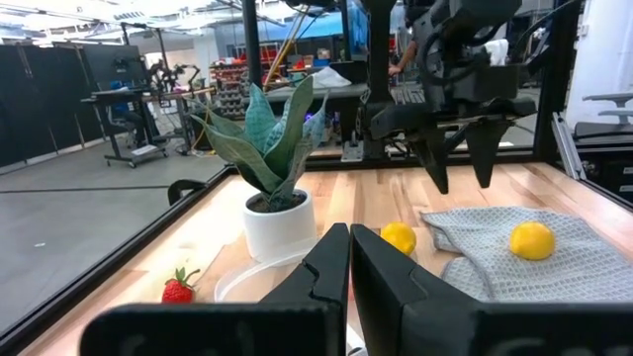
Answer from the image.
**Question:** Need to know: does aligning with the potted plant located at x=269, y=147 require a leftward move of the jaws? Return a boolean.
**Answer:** True

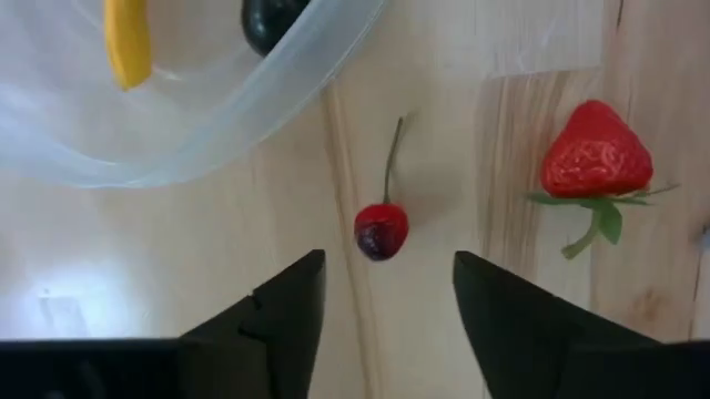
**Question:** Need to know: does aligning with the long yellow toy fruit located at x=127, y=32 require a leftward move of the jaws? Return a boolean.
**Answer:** True

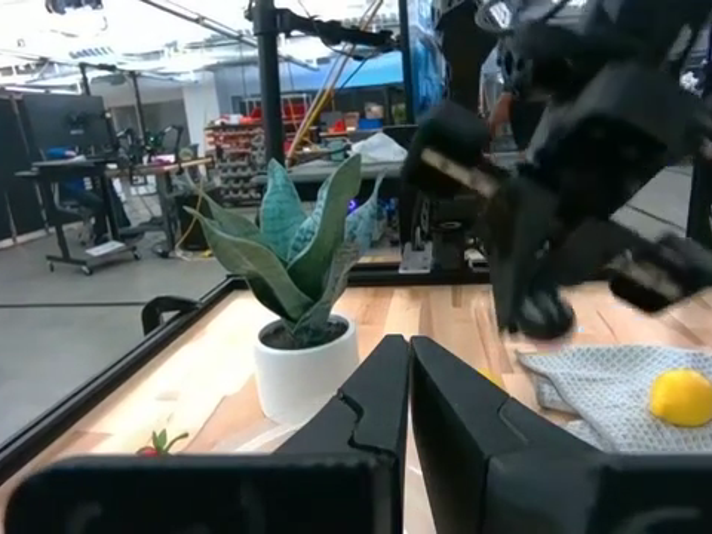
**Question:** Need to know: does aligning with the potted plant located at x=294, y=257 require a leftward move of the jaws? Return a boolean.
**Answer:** True

